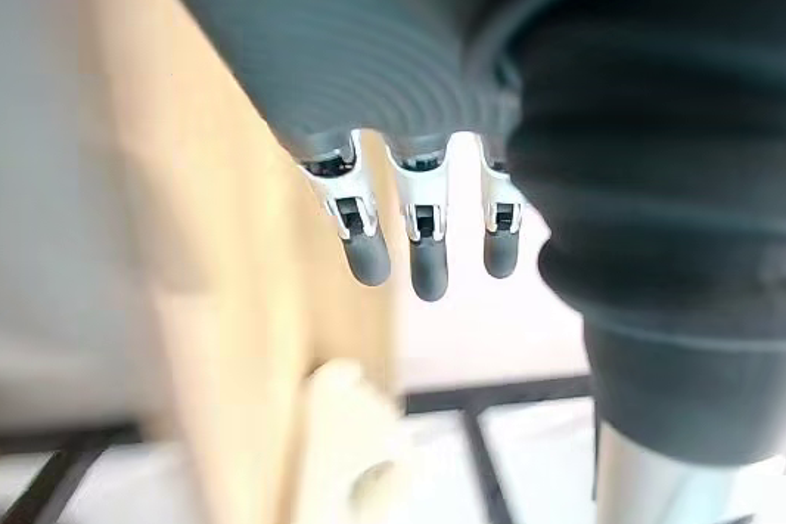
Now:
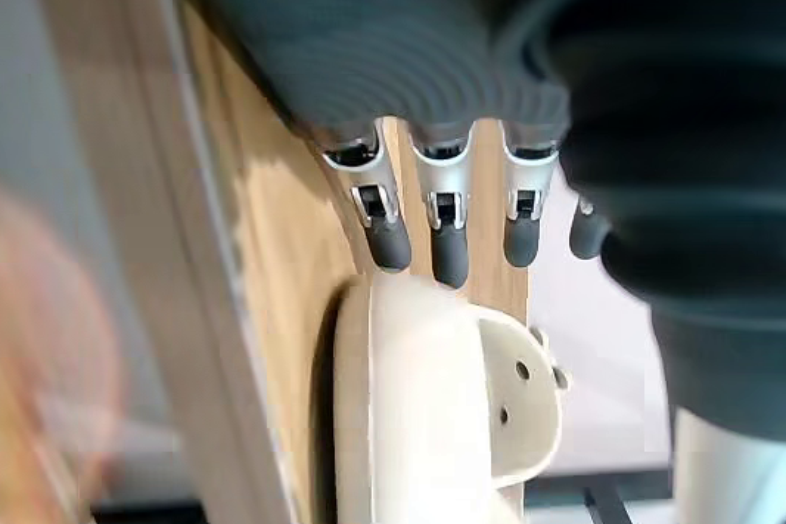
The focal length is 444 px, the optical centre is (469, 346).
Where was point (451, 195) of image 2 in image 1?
moved
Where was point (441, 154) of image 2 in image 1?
on the gripper
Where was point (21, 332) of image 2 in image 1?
out of view
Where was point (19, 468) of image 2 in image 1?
out of view
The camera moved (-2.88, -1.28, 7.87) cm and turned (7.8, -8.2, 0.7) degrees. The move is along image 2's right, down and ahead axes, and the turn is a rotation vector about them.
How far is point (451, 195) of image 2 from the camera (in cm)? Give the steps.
In image 1: it moved, so can't triangulate
Depth ≈ 12.8 cm
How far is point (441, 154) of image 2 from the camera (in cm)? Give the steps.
In image 1: it moves with the camera, so can't triangulate
Depth ≈ 10.4 cm
